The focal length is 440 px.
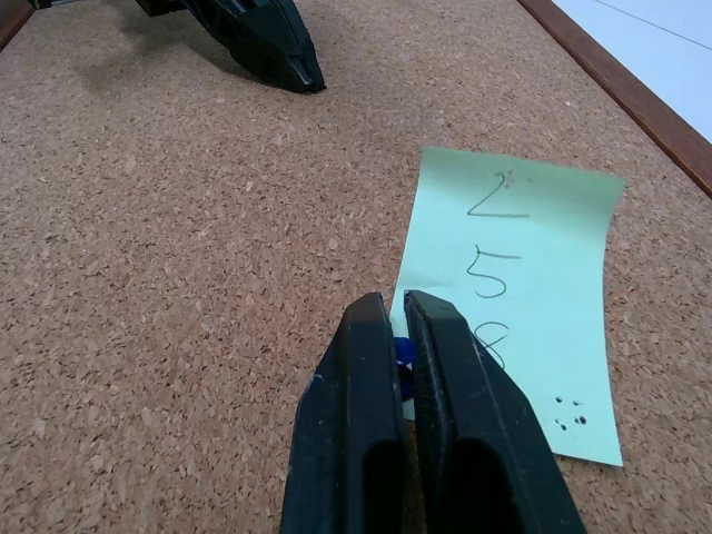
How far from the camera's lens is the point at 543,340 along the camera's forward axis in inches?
4.14

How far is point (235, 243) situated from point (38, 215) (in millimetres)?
59

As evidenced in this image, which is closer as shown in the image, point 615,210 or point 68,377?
point 68,377

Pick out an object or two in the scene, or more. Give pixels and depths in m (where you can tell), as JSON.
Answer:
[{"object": "blue pushpin", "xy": [403, 353]}, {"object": "pale green note", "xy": [524, 289], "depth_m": 0.115}]

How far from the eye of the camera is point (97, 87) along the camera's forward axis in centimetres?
17.0

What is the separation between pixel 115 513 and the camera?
0.258 feet

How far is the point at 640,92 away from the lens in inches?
7.23

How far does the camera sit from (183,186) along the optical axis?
5.32 inches

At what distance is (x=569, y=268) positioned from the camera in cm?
12.0

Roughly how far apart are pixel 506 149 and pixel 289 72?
0.283 feet

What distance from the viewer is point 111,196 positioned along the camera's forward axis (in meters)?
0.13

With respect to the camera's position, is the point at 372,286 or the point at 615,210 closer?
the point at 372,286

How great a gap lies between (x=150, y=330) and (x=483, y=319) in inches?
3.14

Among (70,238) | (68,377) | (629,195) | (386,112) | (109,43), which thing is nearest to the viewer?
(68,377)

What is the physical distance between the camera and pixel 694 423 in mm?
94

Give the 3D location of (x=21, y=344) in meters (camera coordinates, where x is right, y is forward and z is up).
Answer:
(-0.075, 0.099, -0.017)

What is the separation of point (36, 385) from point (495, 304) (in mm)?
107

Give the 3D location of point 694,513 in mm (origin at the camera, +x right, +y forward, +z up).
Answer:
(65, 83, -47)
